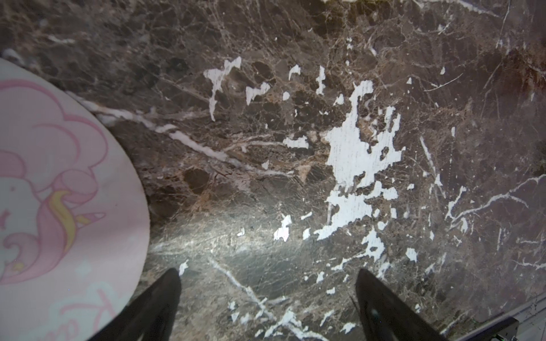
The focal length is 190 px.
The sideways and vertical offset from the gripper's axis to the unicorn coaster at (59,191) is 11.5 cm left and 3.1 cm up.
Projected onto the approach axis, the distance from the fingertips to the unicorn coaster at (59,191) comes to 2.6 cm.
